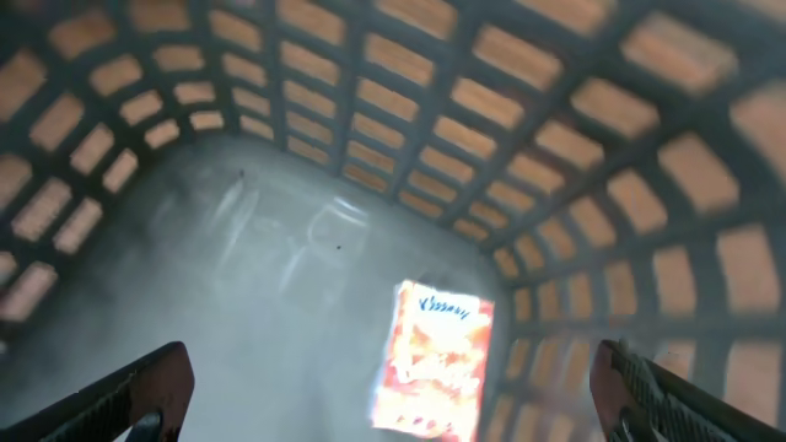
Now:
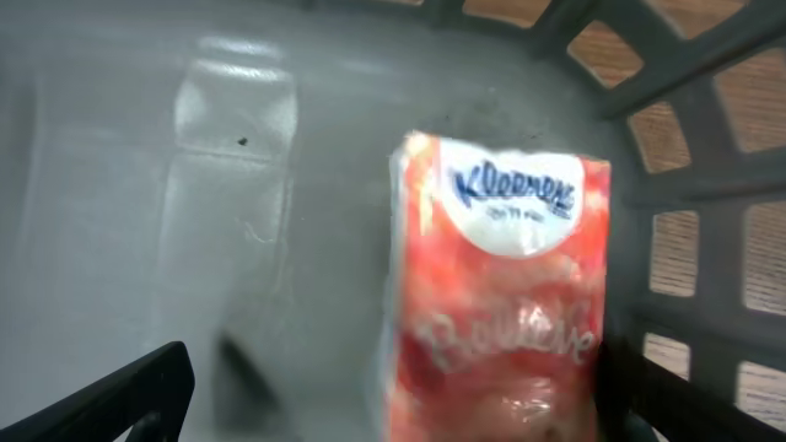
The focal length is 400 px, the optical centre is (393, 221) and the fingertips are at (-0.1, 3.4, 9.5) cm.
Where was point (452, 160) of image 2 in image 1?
[418, 293]
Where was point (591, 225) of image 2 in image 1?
[480, 329]
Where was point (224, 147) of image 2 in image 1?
[328, 248]
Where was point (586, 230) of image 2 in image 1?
[477, 331]
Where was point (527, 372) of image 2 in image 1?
[439, 390]
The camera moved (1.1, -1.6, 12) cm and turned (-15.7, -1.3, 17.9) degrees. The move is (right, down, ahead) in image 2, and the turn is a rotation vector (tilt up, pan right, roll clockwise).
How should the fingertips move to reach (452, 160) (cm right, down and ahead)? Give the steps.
Same point in image 1: (418, 293)
Lens distortion: small, but the shift is too small to rely on once the turn is undone
Depth by eye ≈ 8.5 cm
Right of the camera = (x - centre x) × depth / focal length = (452 - 393) × 8.5 / 400 = 1.3 cm
Down from the camera = (y - centre y) × depth / focal length = (160 - 221) × 8.5 / 400 = -1.3 cm
Offset = (right, down, depth) - fingertips = (1.3, -1.3, 8.5) - (-0.1, 3.4, 9.5) = (1.4, -4.7, -1.0) cm
Between the fingers? no
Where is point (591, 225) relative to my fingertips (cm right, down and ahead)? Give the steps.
Same point in image 1: (480, 329)
Lens distortion: small
Corrected for the turn = (480, 329) rotated by (15.7, 1.3, -17.9) degrees = (499, 186)
Parallax in x = 499 - 591 = -92 px
Pixels from centre = 499 - 393 = 106 px
Depth = (focal length × move right - pixels from centre × move ahead) / parallax = (400 × 1.1 - 106 × 12) / (-92) = (440 - 1272) / (-92) = -832 / (-92) = 9.0 cm
Right of the camera = (x - centre x) × depth / focal length = (591 - 393) × 9.0 / 400 = 4.5 cm
Down from the camera = (y - centre y) × depth / focal length = (225 - 221) × 9.0 / 400 = 0.1 cm
Offset = (right, down, depth) - fingertips = (4.5, 0.1, 9.0) - (-0.1, 3.4, 9.5) = (4.6, -3.3, -0.5) cm
Between the fingers? no
